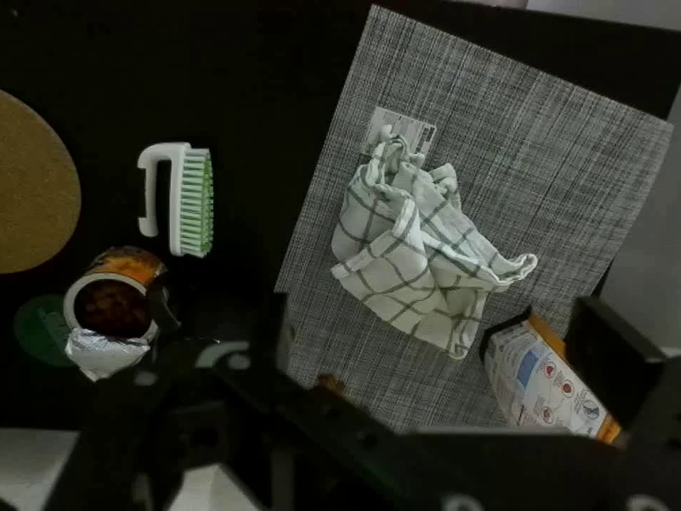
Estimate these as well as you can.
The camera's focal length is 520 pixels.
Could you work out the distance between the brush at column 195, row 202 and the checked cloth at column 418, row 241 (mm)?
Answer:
199
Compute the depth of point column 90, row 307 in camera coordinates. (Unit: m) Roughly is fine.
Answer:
0.47
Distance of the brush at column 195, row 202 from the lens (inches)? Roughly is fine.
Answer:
18
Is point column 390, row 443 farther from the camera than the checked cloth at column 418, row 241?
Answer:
no
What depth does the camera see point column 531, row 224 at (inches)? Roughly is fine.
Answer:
21
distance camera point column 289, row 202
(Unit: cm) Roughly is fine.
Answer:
50
